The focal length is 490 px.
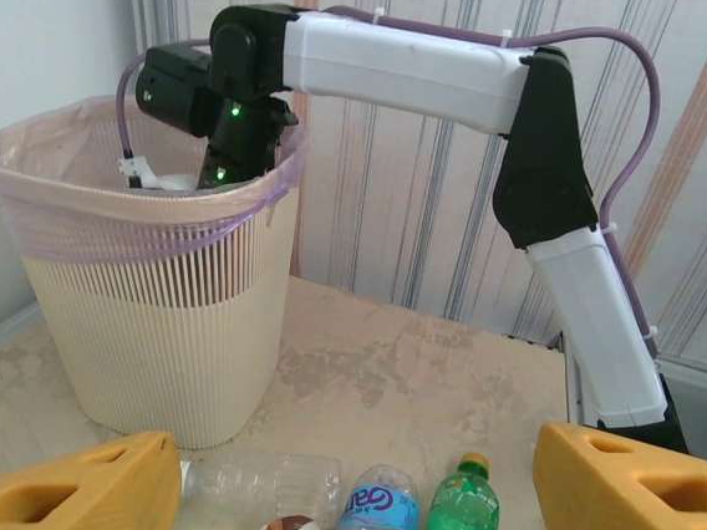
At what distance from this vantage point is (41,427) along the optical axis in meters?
0.512

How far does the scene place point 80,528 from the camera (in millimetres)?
62

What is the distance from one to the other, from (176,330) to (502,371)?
0.449 m

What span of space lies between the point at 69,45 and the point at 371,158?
47.3cm

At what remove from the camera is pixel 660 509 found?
61 mm

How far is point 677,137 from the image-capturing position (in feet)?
1.994

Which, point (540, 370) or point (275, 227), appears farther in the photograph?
point (540, 370)

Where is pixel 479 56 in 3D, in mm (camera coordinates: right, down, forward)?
(85, -141, 329)

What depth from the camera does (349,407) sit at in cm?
58.4

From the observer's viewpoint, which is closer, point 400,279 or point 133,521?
point 133,521

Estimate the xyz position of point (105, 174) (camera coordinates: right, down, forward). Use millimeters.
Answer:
(-275, -100, 533)

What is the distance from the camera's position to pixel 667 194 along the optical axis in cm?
64.1

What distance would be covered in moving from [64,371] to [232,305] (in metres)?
0.309

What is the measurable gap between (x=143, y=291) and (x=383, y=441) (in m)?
0.314

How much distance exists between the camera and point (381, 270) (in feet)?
2.752

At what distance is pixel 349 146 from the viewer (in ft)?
2.473

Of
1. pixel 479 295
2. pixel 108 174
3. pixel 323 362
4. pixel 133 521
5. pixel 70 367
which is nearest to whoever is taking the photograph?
pixel 133 521

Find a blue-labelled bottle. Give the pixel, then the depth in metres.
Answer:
[379,518], 0.415 metres
